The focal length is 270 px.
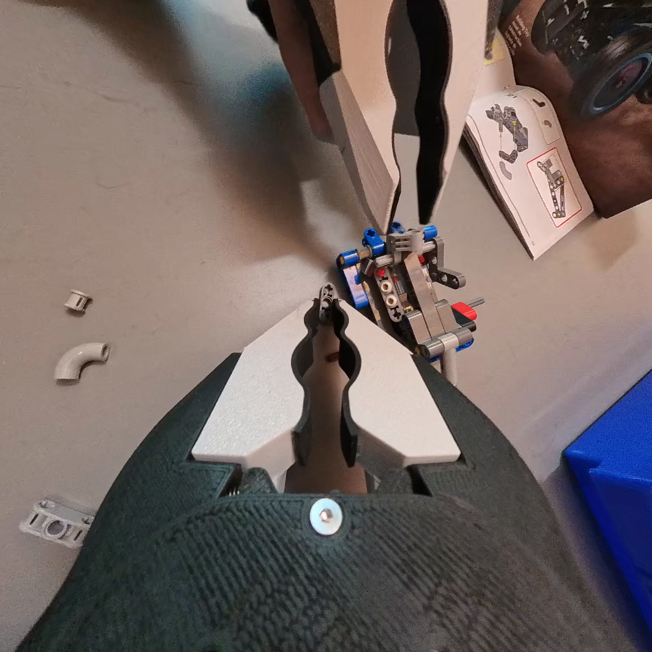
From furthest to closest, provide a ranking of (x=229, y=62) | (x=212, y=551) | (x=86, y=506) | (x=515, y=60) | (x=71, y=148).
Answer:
(x=515, y=60) → (x=229, y=62) → (x=71, y=148) → (x=86, y=506) → (x=212, y=551)

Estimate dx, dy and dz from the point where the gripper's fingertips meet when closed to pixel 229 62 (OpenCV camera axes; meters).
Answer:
(-0.059, -0.147, 0.015)

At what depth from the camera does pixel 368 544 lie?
0.152 feet

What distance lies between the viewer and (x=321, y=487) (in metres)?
0.139

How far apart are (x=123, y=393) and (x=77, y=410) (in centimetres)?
1.7

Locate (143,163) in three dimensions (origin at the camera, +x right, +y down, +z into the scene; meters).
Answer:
(-0.095, -0.084, 0.142)

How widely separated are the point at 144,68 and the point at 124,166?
63 millimetres

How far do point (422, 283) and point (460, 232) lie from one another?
9.2cm

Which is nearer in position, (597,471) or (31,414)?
(31,414)

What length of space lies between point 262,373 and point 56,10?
224 millimetres

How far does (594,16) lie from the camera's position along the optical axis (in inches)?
7.69

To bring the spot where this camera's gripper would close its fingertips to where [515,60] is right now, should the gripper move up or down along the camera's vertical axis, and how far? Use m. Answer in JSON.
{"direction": "up", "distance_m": 0.219}

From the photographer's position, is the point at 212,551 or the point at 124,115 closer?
the point at 212,551

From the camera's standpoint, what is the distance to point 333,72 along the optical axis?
9.4 cm

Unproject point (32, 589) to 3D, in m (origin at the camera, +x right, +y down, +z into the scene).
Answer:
(-0.110, 0.098, 0.102)

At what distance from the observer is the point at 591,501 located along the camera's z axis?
0.177 meters

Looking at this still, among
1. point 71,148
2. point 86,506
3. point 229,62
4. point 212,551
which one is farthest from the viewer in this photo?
point 229,62

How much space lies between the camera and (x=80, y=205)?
0.130 m

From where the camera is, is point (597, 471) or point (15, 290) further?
point (597, 471)

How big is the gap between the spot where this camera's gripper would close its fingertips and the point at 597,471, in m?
0.180

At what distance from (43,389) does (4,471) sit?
3.2 cm

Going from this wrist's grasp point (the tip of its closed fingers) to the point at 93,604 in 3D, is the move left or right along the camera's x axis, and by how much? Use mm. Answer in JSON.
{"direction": "left", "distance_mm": 34}

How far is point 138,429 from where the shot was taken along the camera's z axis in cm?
12.1

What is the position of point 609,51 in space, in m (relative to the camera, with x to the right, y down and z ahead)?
(0.205, -0.198, 0.197)

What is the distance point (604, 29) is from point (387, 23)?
23.1cm

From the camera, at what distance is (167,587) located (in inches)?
1.64

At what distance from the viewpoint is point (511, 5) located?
8.90 inches
